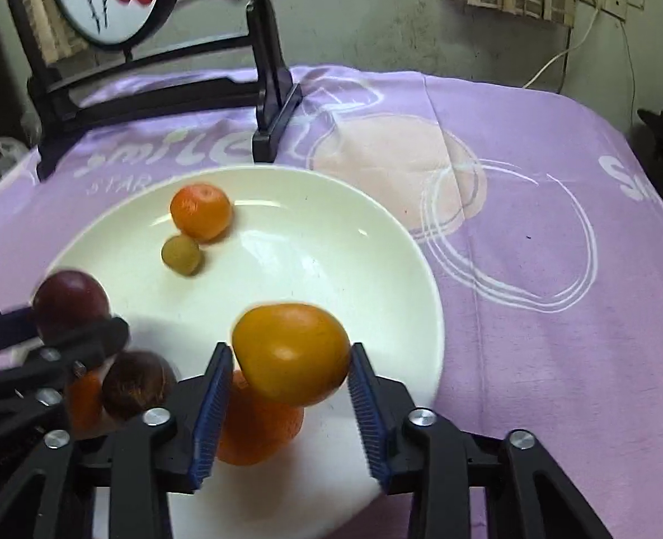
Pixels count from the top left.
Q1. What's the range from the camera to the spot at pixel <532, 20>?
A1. Estimated at 24.1 in.

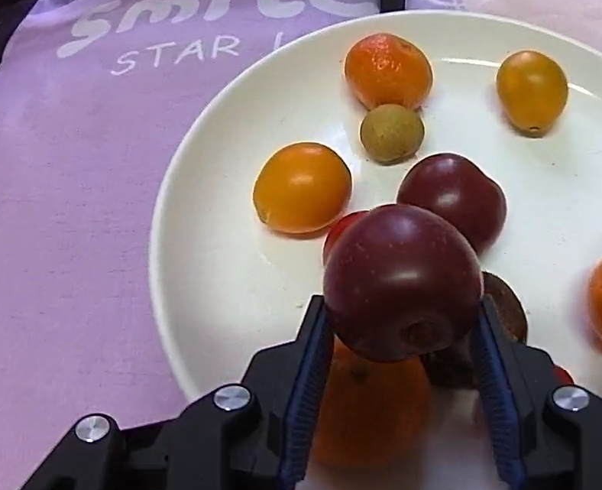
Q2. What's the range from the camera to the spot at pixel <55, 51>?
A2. Estimated at 11.8 in.

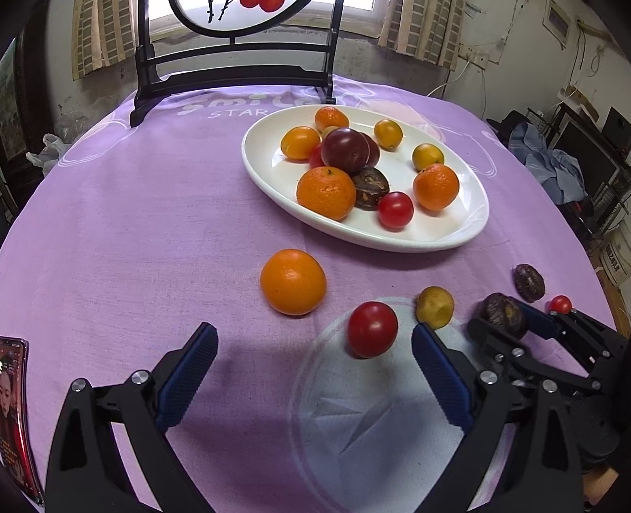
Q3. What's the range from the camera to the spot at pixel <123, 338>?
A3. Estimated at 4.7 in.

